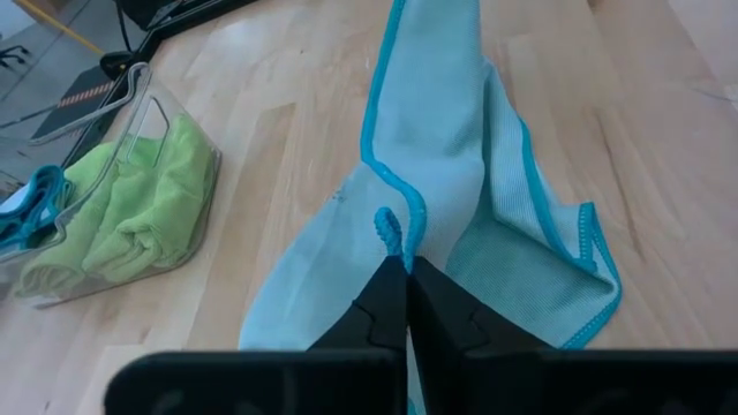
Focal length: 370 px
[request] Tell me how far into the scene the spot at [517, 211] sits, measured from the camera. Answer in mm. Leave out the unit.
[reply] 223
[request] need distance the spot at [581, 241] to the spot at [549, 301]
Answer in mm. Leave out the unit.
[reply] 38
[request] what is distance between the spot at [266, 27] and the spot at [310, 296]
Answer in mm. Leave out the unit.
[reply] 443
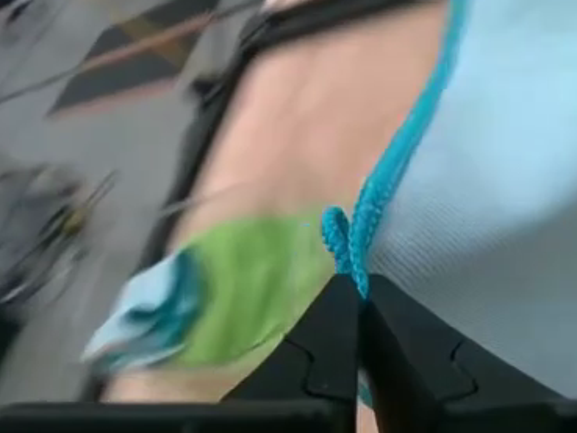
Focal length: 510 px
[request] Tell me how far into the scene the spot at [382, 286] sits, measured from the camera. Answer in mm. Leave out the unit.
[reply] 96
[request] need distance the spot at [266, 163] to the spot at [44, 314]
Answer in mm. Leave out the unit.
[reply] 2183
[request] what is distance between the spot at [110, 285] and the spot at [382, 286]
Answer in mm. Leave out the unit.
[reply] 2337
